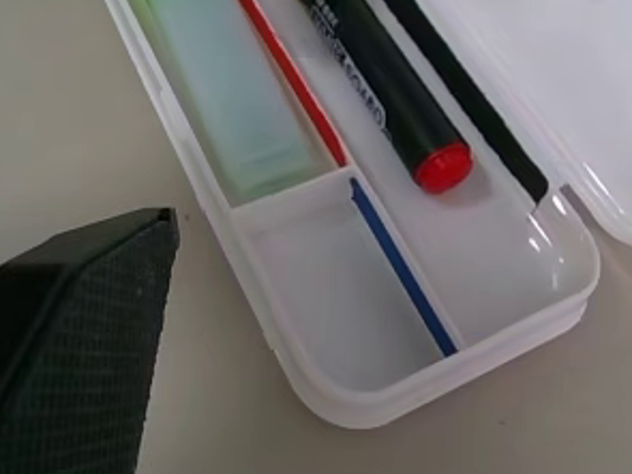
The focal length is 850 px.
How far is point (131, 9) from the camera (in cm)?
27.2
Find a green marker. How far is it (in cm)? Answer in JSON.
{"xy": [241, 108], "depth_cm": 26.0}
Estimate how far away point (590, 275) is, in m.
0.233
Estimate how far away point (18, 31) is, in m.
0.271
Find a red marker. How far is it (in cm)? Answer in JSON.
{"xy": [393, 91], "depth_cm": 25.1}
